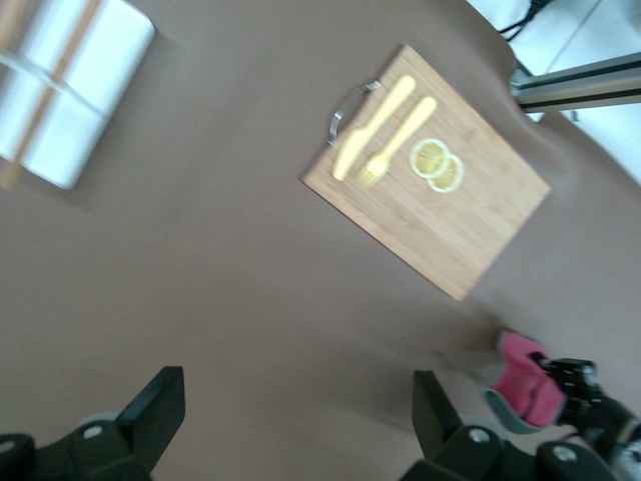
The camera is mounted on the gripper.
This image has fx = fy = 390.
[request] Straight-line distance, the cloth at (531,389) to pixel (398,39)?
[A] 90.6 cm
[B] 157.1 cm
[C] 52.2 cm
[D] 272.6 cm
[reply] [C]
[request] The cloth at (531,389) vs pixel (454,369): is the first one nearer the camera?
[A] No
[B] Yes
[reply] [B]
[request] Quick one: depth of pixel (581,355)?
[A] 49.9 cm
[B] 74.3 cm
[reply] [B]
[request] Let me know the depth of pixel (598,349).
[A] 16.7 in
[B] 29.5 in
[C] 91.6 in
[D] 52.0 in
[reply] [B]
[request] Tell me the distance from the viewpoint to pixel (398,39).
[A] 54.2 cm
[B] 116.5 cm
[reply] [A]
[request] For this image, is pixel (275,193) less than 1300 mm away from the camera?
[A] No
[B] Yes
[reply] [B]
